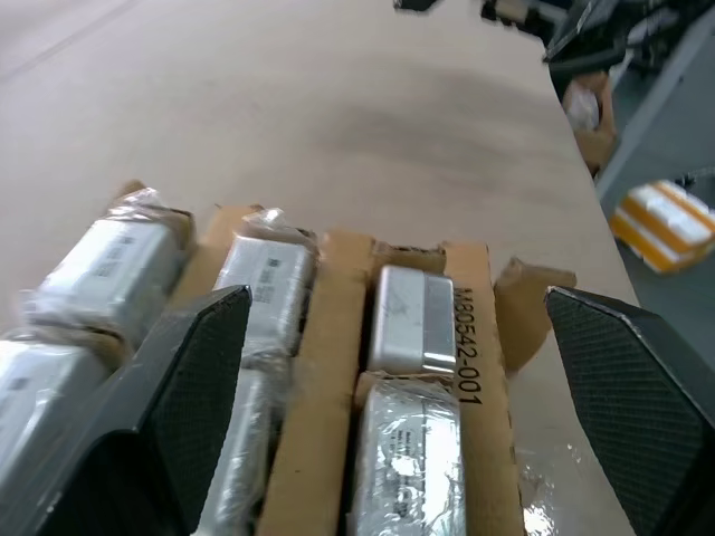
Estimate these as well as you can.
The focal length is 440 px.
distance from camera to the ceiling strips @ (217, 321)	not in this picture
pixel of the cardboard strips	(331, 334)
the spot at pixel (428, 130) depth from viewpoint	29 cm
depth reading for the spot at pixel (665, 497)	6 cm
